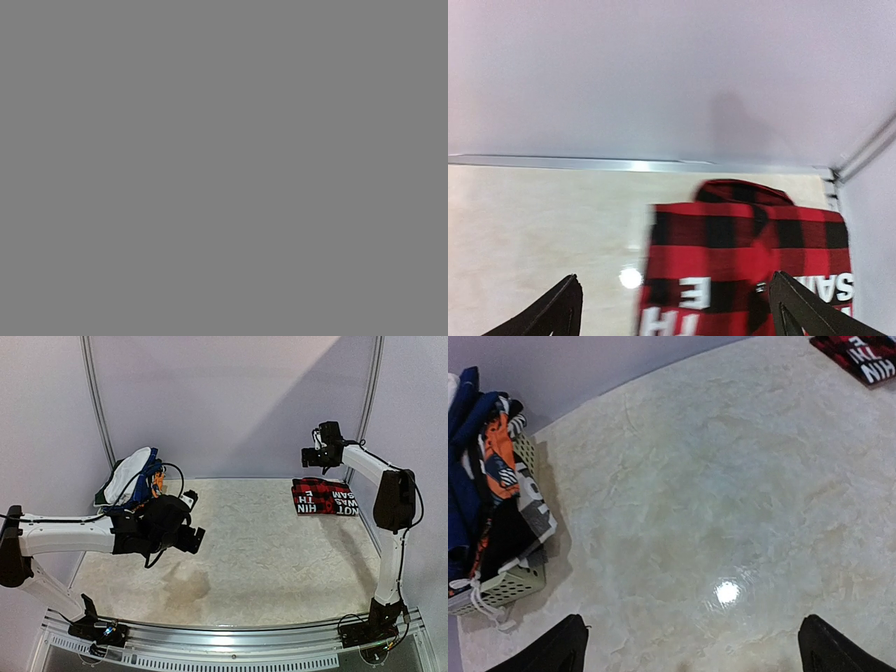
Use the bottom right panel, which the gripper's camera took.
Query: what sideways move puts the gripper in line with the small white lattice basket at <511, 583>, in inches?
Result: Something like 8.4 inches left.
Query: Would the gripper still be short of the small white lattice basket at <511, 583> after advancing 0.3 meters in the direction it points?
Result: no
